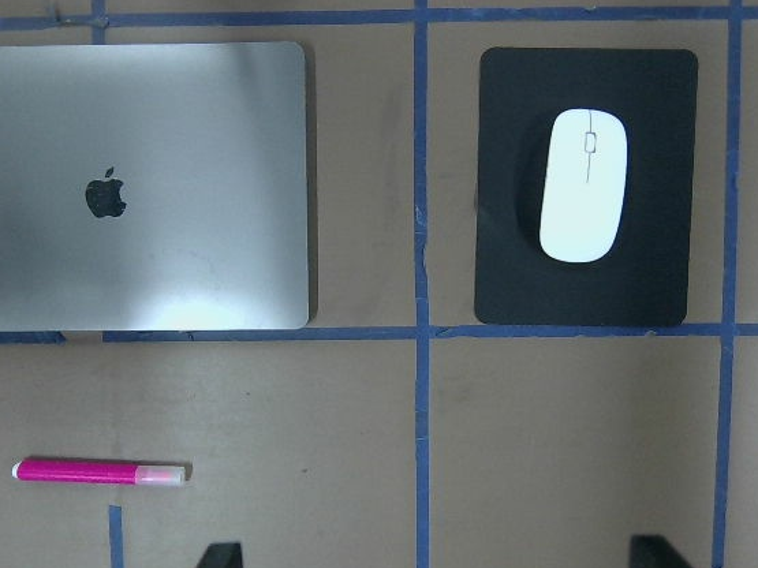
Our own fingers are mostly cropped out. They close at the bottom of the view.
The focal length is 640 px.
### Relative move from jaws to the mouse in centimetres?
13.3 right, 12.7 up, 32.3 forward

